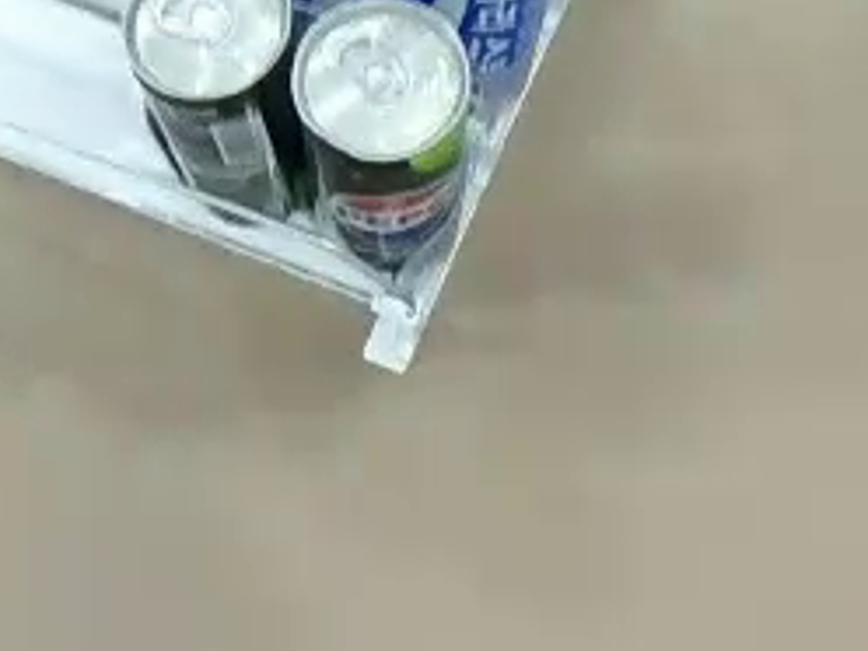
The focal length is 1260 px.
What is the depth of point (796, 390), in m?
0.486
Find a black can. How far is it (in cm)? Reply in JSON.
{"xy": [383, 71], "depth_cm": 35.9}
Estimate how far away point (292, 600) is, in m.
0.439
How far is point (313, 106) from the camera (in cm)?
35.3
